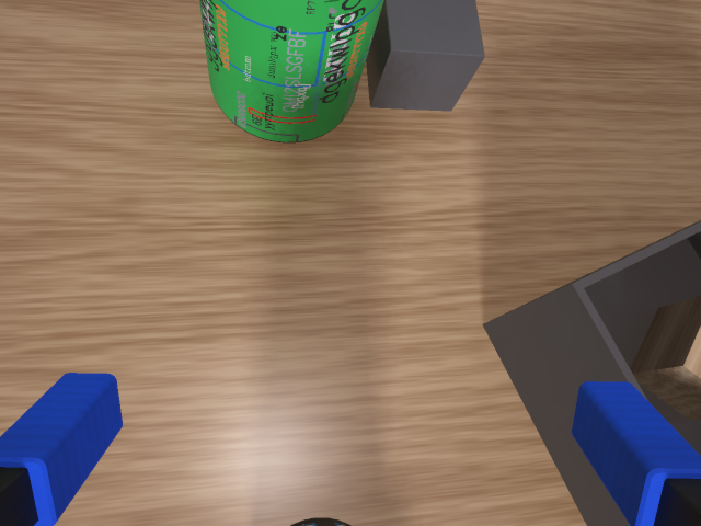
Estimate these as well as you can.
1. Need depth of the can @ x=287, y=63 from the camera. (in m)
0.199
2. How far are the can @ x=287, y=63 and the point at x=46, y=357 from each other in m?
0.153
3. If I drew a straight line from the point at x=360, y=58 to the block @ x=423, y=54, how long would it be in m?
0.034
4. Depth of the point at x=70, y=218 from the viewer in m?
0.230
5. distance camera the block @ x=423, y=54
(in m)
0.236
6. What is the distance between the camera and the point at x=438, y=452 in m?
0.228
